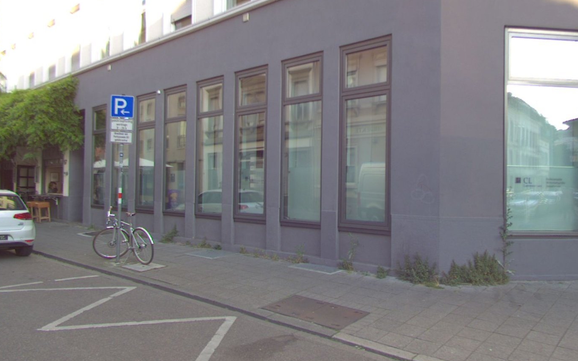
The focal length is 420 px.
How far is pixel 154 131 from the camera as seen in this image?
38.4ft

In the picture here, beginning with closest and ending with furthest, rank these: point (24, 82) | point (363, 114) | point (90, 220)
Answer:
point (363, 114), point (90, 220), point (24, 82)

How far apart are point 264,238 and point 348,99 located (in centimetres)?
322

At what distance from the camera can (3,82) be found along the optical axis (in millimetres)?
21686

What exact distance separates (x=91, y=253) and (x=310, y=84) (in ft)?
20.0

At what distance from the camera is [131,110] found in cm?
861

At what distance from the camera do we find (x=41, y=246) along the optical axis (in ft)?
37.0

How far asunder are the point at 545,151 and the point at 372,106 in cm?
296

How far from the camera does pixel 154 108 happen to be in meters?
11.6

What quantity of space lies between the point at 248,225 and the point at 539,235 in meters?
5.52

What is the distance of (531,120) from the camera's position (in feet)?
21.5

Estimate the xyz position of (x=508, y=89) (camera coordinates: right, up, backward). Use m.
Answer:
(3.38, 1.36, -6.23)

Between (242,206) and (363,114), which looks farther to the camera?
(242,206)

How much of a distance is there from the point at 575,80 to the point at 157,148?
31.3 ft

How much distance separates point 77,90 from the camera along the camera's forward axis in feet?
50.2

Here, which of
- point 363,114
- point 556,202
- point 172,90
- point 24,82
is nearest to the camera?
point 556,202

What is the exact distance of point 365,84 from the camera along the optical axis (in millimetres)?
7058

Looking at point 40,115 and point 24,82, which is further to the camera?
point 24,82

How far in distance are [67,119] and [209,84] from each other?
770 centimetres

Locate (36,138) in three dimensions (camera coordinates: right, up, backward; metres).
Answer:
(-8.34, 1.38, -14.94)

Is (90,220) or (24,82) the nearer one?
(90,220)

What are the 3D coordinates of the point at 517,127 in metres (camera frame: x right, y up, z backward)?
(3.70, 0.84, -6.53)

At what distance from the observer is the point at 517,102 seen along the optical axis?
21.4ft
